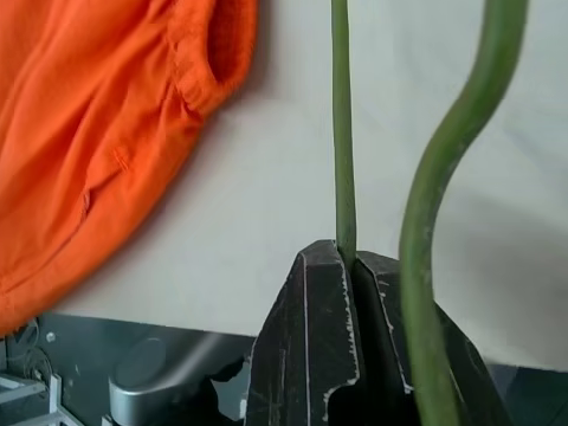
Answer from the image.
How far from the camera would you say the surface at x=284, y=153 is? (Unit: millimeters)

170 millimeters

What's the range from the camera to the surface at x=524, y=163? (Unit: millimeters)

118 millimeters

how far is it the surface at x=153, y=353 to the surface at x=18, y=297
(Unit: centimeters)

16.9 centimeters

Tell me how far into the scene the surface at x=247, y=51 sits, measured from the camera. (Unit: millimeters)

171 millimeters

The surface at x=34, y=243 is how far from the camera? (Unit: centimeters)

28.6 centimeters

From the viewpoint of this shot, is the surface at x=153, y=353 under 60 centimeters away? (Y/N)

Y

